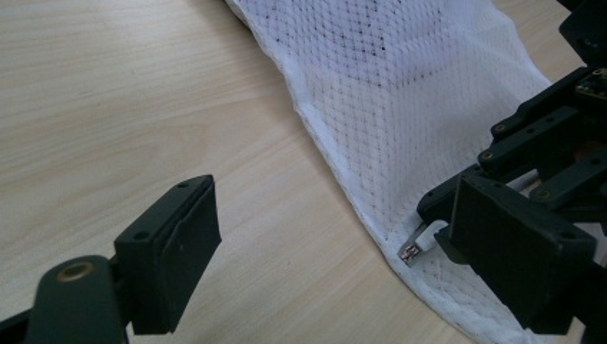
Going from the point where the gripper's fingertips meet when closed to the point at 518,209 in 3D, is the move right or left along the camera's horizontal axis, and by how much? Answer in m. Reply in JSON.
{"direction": "right", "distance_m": 0.041}

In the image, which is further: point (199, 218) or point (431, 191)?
point (431, 191)

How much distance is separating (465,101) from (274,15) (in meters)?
0.16

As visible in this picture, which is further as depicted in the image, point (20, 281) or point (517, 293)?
point (20, 281)

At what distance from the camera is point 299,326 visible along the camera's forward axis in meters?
0.14

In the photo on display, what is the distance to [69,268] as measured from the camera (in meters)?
0.06

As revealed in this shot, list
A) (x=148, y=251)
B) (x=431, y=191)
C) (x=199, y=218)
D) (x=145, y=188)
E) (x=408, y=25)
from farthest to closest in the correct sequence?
(x=408, y=25), (x=431, y=191), (x=145, y=188), (x=199, y=218), (x=148, y=251)

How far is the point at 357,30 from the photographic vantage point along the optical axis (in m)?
0.22

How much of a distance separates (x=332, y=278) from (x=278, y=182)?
58mm

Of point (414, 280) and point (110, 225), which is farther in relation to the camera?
point (414, 280)

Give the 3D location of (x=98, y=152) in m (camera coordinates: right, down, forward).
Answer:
(-0.101, -0.009, 0.152)

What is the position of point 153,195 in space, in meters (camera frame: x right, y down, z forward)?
(-0.072, 0.012, 0.149)

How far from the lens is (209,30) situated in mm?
214

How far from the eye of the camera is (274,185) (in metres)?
0.17

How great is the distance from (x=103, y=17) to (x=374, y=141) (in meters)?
0.19

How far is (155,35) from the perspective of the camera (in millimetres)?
198

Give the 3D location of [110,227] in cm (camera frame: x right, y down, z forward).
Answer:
(-8.5, 2.5, 13.7)

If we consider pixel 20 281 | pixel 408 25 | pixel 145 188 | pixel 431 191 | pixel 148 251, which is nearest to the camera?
pixel 148 251

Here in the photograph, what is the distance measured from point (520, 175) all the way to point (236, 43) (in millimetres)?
191

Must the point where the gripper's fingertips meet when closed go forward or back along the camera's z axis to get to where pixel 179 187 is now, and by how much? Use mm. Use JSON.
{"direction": "back", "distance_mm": 28}

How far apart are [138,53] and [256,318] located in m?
0.17

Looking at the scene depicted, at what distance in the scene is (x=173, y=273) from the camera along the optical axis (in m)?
0.07

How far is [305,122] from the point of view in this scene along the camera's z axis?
18.7 centimetres

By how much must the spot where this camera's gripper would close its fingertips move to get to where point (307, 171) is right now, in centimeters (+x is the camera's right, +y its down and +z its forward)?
(-0.8, -0.7, 6.9)

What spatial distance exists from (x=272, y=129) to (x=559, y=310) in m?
0.15

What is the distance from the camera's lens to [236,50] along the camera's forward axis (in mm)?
212

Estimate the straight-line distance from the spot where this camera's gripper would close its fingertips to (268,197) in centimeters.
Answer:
6.1
